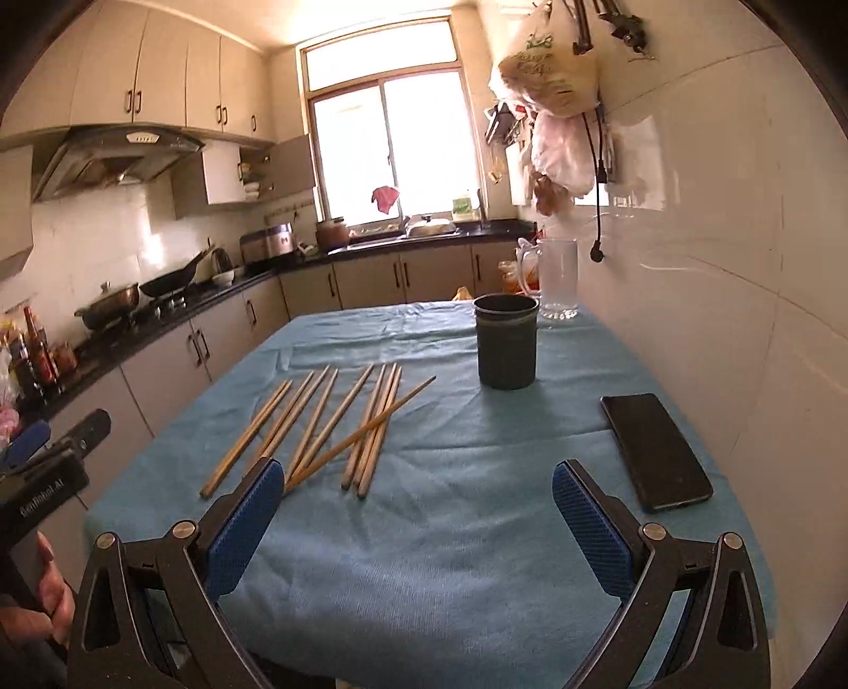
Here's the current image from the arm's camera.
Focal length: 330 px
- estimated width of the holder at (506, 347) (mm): 72
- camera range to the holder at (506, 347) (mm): 361
